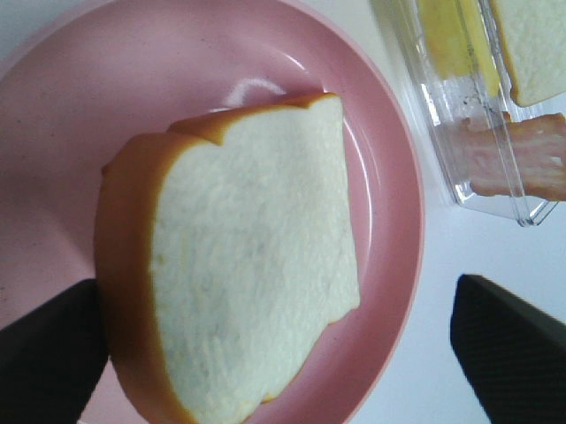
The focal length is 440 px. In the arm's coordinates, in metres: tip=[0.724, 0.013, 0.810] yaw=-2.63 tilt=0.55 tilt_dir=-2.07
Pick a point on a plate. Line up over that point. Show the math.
Plate: pixel (118, 70)
Going straight down, the gripper lands at: (190, 249)
Offset right in the picture ≈ -0.030 m
Offset up in the picture ≈ 0.073 m
Picture right, in the arm's axes = (cos(yaw), sin(yaw)) = (cos(-2.63), sin(-2.63)) = (-0.872, -0.490)
Picture up, in the arm's axes = (-sin(yaw), cos(yaw)) = (0.490, -0.872)
Move = offset right * picture right + offset up * picture up = -0.030 * (-0.872, -0.490) + 0.073 * (0.490, -0.872) = (0.062, -0.049) m
Goal = tip + move = (0.724, 0.013) + (0.062, -0.049) = (0.786, -0.036) m
Distance to move = sqrt(0.062^2 + (-0.049)^2) = 0.079 m
Lined up before the move (within 0.02 m)? 0.079 >= 0.02, so no
